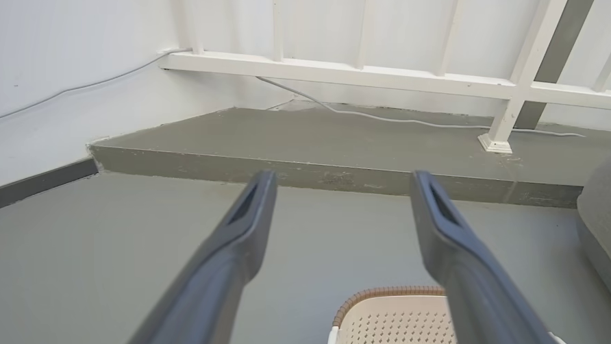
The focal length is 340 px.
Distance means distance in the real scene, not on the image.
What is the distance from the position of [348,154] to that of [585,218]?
521 mm

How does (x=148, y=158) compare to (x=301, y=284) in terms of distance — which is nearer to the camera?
(x=301, y=284)

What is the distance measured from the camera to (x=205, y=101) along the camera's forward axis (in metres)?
0.954

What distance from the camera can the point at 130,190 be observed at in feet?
2.687

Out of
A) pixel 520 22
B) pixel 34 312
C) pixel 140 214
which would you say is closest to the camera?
pixel 34 312

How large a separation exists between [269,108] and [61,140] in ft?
1.721

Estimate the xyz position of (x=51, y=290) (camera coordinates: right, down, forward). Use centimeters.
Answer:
(-44.7, 20.9, 61.0)

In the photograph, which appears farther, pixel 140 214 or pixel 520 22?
pixel 520 22

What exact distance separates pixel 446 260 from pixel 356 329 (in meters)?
0.451

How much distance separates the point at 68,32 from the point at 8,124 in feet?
0.742

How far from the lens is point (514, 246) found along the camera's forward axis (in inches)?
27.69

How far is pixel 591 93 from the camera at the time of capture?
0.757 m

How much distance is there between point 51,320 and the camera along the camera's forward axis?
0.566 metres

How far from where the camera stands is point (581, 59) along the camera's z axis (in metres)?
0.905

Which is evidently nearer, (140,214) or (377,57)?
(140,214)

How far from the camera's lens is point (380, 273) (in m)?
0.650

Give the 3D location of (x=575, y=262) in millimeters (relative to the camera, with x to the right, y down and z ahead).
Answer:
(583, 196, 669)

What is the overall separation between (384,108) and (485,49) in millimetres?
348

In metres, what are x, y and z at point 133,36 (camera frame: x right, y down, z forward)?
(-0.380, -0.301, 0.749)

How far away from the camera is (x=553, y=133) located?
0.964 meters

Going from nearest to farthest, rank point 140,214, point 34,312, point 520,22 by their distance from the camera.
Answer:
point 34,312 < point 140,214 < point 520,22

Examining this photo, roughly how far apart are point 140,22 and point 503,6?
0.939 metres

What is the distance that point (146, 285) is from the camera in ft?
2.045
